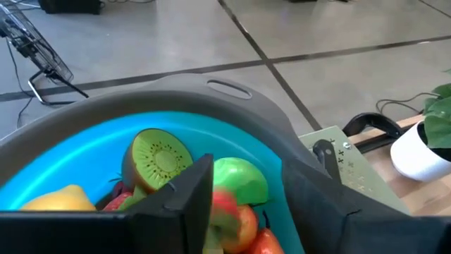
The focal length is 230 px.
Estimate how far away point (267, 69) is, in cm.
207.9
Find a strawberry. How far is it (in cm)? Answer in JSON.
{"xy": [113, 204], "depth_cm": 12.7}
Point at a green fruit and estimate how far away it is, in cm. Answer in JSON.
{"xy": [238, 176], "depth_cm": 13.5}
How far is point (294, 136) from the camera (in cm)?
15.1
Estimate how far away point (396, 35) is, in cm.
294.3
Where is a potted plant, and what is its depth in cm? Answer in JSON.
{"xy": [420, 152], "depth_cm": 39.0}
